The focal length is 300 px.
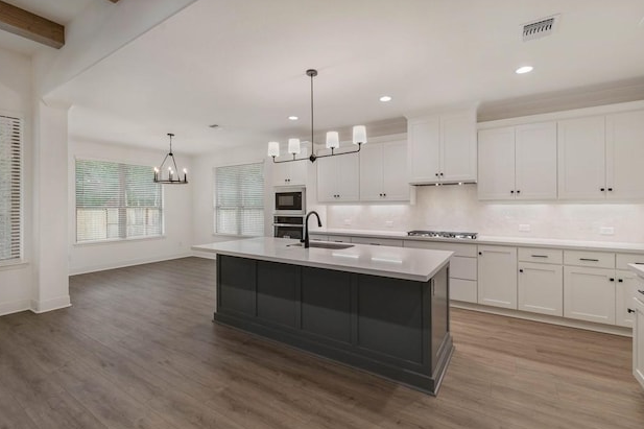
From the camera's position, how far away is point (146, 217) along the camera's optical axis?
716 cm

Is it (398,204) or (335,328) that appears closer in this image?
(335,328)

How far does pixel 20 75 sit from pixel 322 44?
405 cm

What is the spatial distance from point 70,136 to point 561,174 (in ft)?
26.3

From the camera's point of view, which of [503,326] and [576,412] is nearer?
[576,412]

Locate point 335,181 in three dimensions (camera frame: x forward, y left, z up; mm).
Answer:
(5224, -231, 578)

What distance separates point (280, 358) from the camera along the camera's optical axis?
266 centimetres

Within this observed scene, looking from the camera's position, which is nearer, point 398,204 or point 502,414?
point 502,414

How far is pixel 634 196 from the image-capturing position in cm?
326

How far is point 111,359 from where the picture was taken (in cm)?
263

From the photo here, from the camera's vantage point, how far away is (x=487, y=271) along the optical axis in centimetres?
372

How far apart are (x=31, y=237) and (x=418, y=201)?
5376 millimetres

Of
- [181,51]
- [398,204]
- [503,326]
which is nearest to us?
[181,51]

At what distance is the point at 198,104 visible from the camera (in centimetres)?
395

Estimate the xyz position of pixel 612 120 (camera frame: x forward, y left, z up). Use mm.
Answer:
(3330, -3164, 1025)

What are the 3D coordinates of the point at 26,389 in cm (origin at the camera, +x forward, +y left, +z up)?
(220, 218, -129)

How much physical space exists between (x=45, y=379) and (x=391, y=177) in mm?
4390

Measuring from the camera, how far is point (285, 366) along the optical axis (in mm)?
2526

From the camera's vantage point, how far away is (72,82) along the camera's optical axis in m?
3.26

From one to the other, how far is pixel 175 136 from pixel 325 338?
489 cm

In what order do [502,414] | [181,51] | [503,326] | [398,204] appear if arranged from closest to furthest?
[502,414] → [181,51] → [503,326] → [398,204]

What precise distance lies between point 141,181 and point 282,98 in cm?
503

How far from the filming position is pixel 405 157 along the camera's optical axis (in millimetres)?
4549
